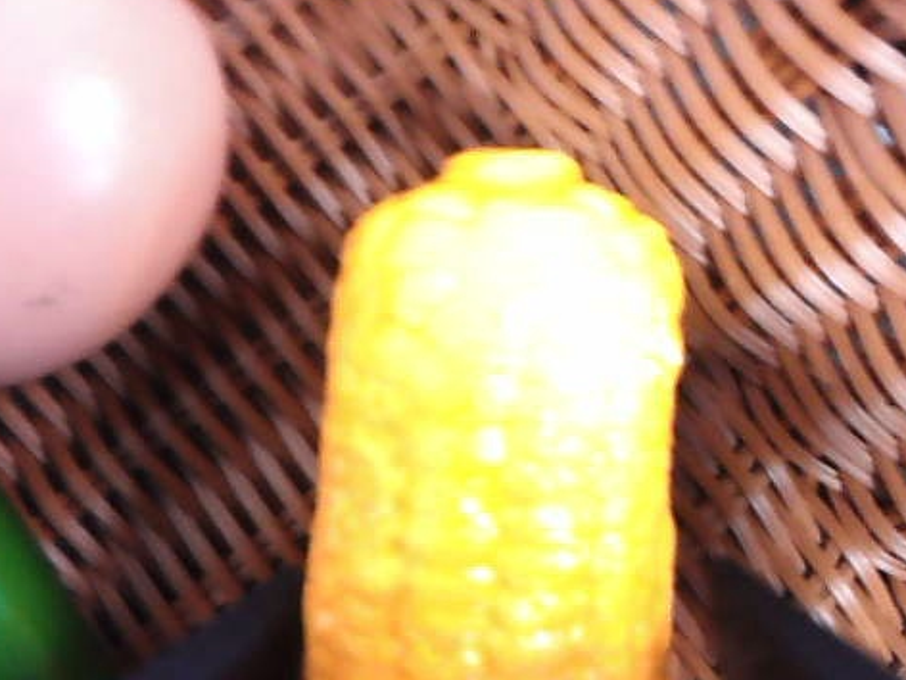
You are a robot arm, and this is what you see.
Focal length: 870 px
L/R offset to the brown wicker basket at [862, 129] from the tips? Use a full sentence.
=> Lining my fingers up with the brown wicker basket at [862, 129] takes a sideways move of 1.6 in to the right.
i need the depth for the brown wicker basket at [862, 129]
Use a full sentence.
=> The camera sees the brown wicker basket at [862, 129] at a depth of 4.2 in.
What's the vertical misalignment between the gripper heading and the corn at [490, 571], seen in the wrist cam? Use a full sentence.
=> Measured in the wrist cam image, the corn at [490, 571]'s vertical distance from the end effector's aim line is 0.8 in up.
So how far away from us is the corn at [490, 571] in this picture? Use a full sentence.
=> The depth of the corn at [490, 571] is 3.5 in.
